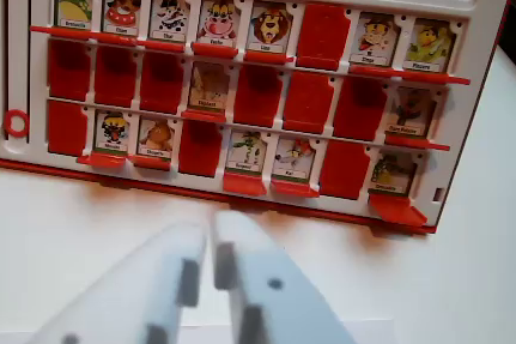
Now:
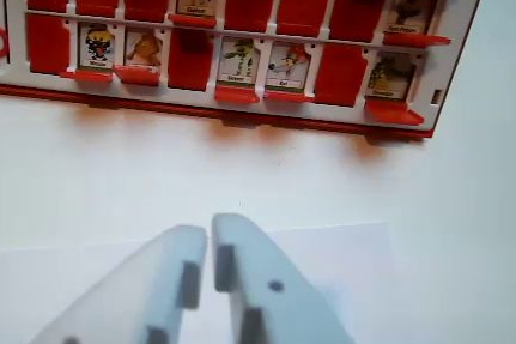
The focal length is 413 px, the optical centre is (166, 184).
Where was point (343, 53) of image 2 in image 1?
[346, 149]
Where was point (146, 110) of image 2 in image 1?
[157, 192]
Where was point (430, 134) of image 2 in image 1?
[433, 230]
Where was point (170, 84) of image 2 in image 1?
[180, 169]
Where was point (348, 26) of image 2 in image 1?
[351, 126]
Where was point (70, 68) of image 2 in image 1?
[85, 150]
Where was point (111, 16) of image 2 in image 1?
[127, 106]
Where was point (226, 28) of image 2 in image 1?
[235, 121]
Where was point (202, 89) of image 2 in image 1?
[211, 175]
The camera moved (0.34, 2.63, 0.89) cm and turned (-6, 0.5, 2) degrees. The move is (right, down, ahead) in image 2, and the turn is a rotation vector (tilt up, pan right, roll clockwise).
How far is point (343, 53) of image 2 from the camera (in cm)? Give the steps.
Same point in image 1: (346, 149)
Lens distortion: small
With the camera's turn undone = (346, 149) rotated by (6, -0.5, -2) degrees = (342, 99)
Parallax in y = 99 - 53 = 46 px
Pixels from centre = 99 - 184 = -85 px
Depth = (focal length * move down - pixels from centre * move ahead) / parallax = (413 * 2.63 - (-85) * 0.89) / 46 = (1086.19 - (-75.65)) / 46 = 1161.84 / 46 = 25.3 cm
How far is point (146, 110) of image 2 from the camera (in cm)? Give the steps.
Same point in image 1: (157, 192)
Lens distortion: small
With the camera's turn undone = (157, 192) rotated by (6, -0.5, -2) degrees = (153, 149)
Parallax in y = 149 - 110 = 39 px
Pixels from centre = 149 - 184 = -35 px
Depth = (focal length * move down - pixels from centre * move ahead) / parallax = (413 * 2.63 - (-35) * 0.89) / 39 = (1086.19 - (-31.15)) / 39 = 1117.34 / 39 = 28.6 cm
